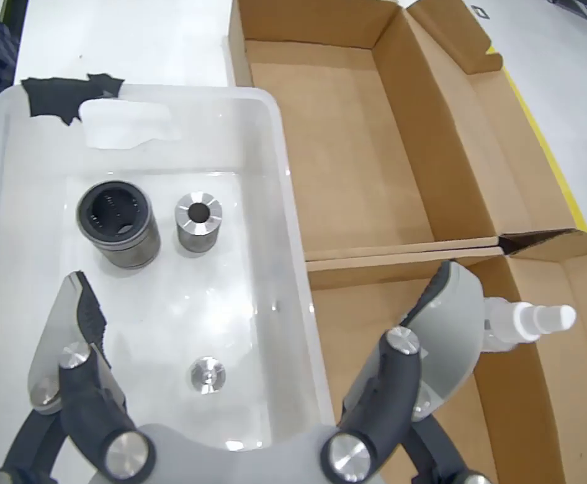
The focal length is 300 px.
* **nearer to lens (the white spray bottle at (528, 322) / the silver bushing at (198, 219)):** The white spray bottle
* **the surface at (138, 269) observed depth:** 25.3 cm
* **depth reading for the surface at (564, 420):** 26.2 cm
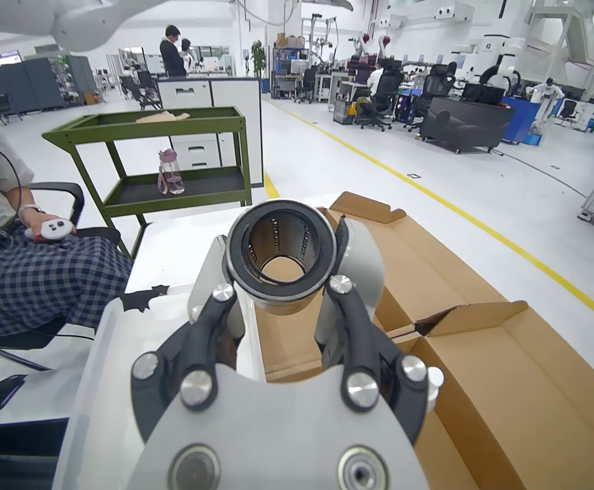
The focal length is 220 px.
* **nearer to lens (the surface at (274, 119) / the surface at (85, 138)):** The surface at (85, 138)
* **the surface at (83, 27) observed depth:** 31.2 cm
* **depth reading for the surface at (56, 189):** 72.2 cm
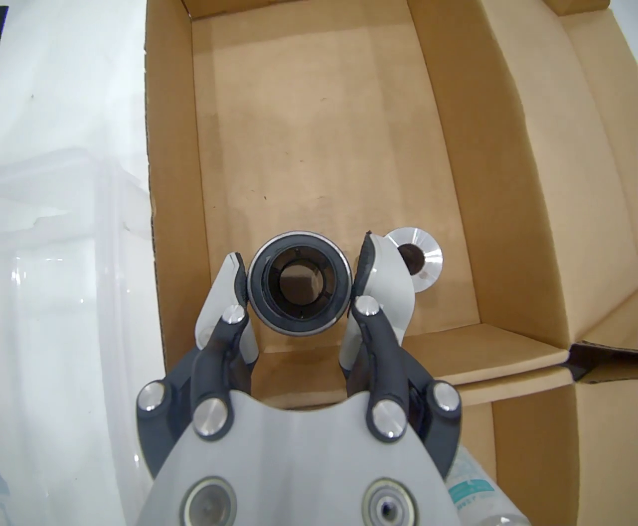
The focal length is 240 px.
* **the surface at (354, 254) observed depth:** 18.6 cm
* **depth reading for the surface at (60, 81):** 21.2 cm
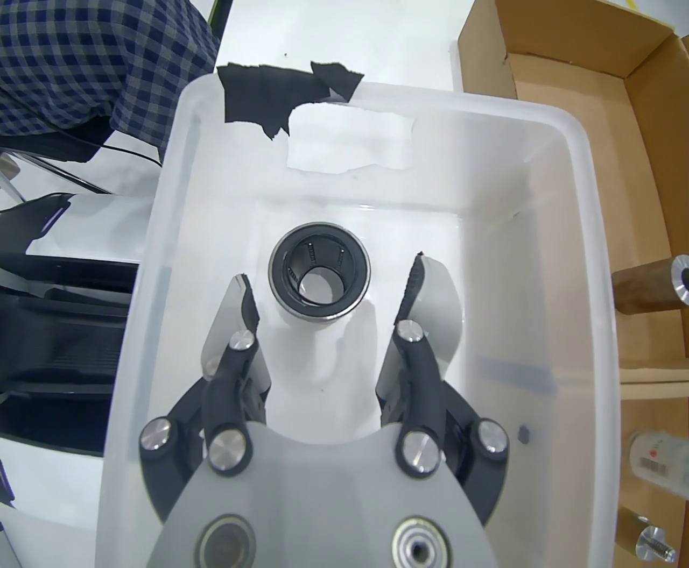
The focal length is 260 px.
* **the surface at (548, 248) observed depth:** 12.7 cm
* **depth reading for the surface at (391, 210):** 21.1 cm
